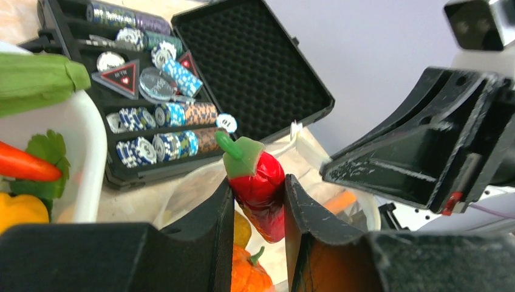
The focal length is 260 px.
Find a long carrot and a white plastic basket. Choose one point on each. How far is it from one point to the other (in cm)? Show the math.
Long carrot: pixel (22, 166), depth: about 22.9 cm
White plastic basket: pixel (72, 118), depth: about 22.4 cm
Difference in the image plane: about 6.4 cm
Depth difference = 22.9 - 22.4 = 0.5 cm
Straight-line distance = sqrt(difference in the image plane^2 + depth difference^2) = sqrt(6.4^2 + 0.5^2) = 6.4 cm
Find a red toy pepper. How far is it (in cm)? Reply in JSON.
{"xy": [254, 170], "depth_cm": 11.7}
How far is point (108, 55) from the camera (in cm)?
38.9
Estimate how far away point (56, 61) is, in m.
0.20
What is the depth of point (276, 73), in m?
0.53
